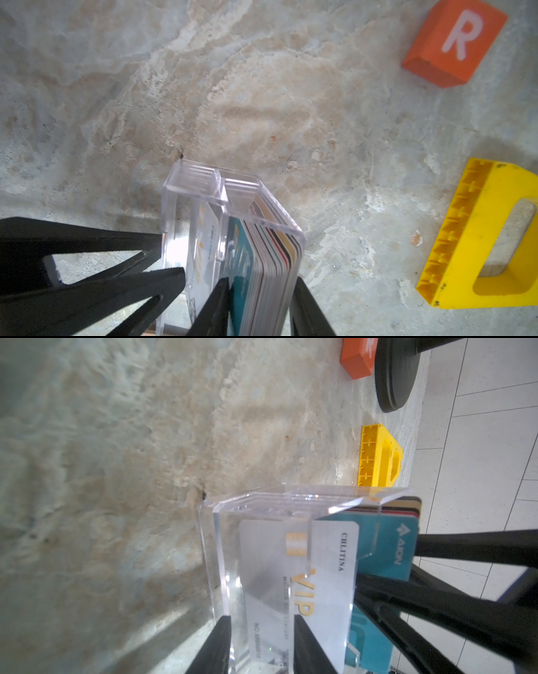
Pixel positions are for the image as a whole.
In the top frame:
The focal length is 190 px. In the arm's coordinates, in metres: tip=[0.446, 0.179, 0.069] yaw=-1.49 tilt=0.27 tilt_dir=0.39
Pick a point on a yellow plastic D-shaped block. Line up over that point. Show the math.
Yellow plastic D-shaped block: at (466, 232)
Where the gripper would land: (257, 289)
Error right in the image ≈ 0.126 m
Error up in the image ≈ 0.017 m
Image right, in the arm's axes = (cos(yaw), sin(yaw)) = (cos(-1.49), sin(-1.49)) = (0.081, -0.997)
Image up, in the arm's axes = (-sin(yaw), cos(yaw)) = (0.997, 0.081)
Move = error right * image right + error up * image up = 0.126 * (0.081, -0.997) + 0.017 * (0.997, 0.081) = (0.027, -0.124) m
New position = tip + move = (0.446, 0.179) + (0.027, -0.124) = (0.473, 0.055) m
Length of the move = sqrt(0.027^2 + (-0.124)^2) = 0.127 m
Lined up before the move (within 0.02 m)? 0.127 >= 0.02, so no
